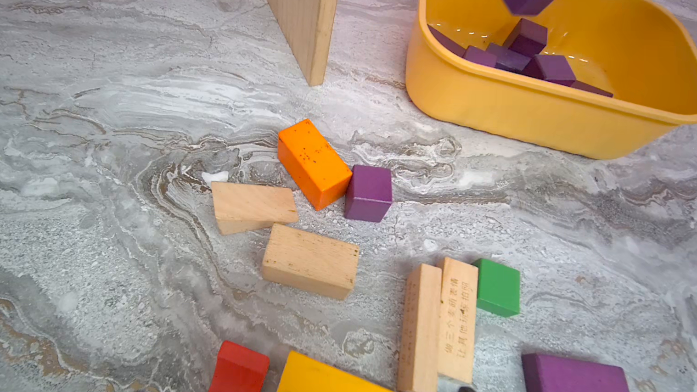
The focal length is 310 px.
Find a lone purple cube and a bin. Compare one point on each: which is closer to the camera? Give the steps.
Lone purple cube: at (368, 193), depth ≈ 22.2 cm
Bin: at (534, 114), depth ≈ 25.9 cm
Compare the depths: 22.2 < 25.9
Answer: lone purple cube
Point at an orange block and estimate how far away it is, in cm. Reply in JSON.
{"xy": [314, 162], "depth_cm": 23.0}
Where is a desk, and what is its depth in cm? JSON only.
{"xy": [9, 197], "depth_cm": 22.9}
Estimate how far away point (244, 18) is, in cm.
33.8
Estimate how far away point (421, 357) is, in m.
0.183
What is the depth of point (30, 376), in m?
0.183
